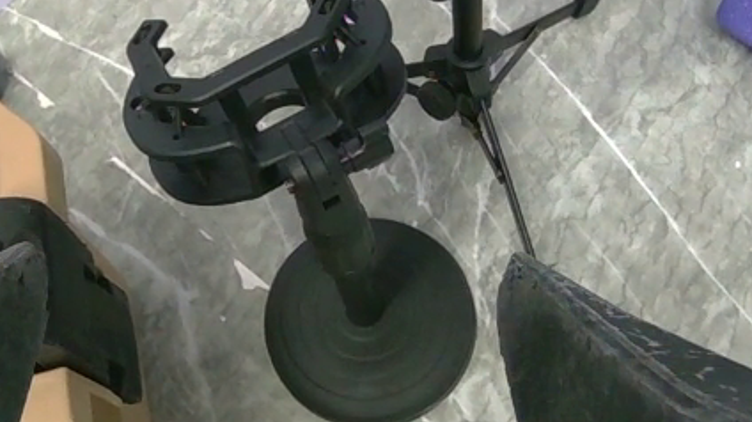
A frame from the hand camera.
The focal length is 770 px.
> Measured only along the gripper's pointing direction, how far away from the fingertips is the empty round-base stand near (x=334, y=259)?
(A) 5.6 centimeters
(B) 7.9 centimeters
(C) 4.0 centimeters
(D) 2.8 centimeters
(B) 7.9 centimeters
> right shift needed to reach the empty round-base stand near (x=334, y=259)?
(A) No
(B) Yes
(B) Yes
